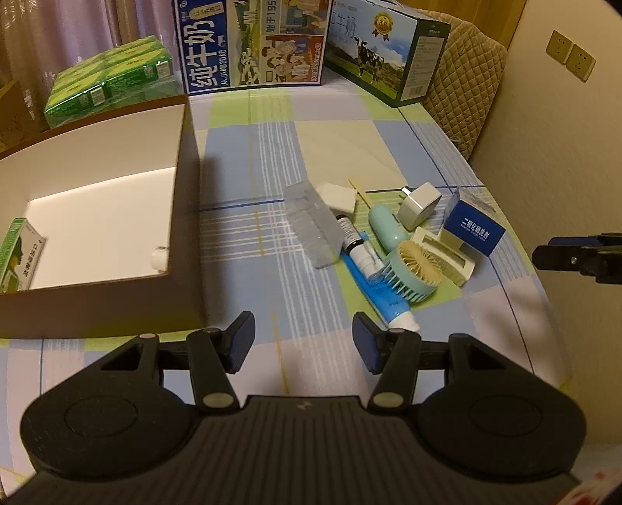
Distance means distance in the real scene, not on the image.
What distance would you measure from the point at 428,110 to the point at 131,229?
80.9cm

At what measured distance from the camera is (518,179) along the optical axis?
764mm

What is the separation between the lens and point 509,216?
2.761 feet

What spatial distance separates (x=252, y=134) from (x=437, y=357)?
430 millimetres

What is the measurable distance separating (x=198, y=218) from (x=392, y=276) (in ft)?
0.77

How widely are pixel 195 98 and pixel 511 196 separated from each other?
3.282 feet

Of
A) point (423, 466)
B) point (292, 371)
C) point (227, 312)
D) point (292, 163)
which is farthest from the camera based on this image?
point (292, 163)

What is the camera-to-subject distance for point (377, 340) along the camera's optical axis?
0.10m

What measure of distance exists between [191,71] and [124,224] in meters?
0.33

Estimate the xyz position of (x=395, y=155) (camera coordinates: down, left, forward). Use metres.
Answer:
(-0.147, -0.149, 0.442)

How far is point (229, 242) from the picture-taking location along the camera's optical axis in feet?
1.08

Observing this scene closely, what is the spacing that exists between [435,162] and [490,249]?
228 millimetres

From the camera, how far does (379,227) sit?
1.081 ft

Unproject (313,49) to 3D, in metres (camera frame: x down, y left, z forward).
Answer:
(-0.378, -0.017, 0.465)

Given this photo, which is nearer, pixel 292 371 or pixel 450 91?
pixel 292 371

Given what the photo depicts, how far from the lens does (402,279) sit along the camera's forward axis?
274 mm

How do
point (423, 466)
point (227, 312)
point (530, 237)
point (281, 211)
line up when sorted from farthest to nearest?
point (530, 237)
point (281, 211)
point (227, 312)
point (423, 466)

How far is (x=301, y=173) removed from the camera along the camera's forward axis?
399 millimetres

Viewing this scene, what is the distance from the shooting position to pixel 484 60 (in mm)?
594

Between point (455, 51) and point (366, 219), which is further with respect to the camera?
point (455, 51)

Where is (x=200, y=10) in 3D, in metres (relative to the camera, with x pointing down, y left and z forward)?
(-0.400, 0.176, 0.346)

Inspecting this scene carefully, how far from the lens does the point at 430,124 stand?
512 mm
